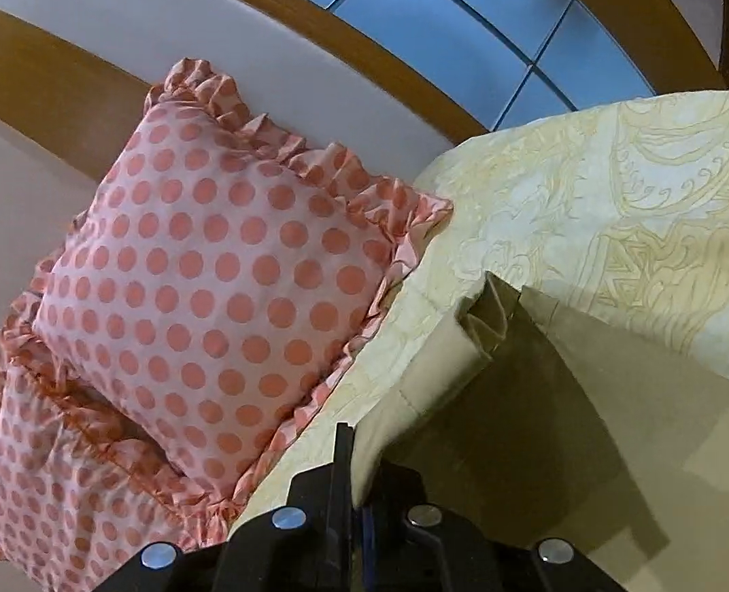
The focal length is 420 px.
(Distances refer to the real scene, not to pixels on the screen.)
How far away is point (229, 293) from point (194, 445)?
178mm

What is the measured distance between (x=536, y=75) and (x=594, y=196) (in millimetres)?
1085

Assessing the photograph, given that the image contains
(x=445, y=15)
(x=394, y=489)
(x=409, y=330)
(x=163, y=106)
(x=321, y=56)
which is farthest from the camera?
(x=445, y=15)

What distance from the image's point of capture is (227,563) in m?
0.059

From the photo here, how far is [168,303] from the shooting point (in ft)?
1.296

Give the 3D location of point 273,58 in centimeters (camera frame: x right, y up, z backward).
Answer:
(-14.2, 37.9, -57.7)

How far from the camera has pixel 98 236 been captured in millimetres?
428

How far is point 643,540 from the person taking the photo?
8.7 centimetres

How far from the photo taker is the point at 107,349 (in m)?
0.414

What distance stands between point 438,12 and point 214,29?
0.697 m

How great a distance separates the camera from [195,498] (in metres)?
0.467

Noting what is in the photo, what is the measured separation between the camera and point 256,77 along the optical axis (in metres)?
0.574

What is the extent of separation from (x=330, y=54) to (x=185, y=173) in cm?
34.2

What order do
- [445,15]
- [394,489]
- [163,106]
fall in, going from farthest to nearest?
[445,15], [163,106], [394,489]

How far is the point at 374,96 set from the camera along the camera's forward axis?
2.048 feet

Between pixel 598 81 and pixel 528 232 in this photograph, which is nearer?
pixel 528 232

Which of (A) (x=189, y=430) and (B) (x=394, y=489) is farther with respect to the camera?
(A) (x=189, y=430)

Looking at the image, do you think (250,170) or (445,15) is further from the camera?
(445,15)

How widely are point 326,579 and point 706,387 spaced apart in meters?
0.125

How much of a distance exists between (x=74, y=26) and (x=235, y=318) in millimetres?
613

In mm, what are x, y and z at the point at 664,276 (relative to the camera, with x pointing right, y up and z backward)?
(124, 11, -141)

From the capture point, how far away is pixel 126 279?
0.405m

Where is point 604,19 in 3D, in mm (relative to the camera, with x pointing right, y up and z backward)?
(846, 1009, -1065)
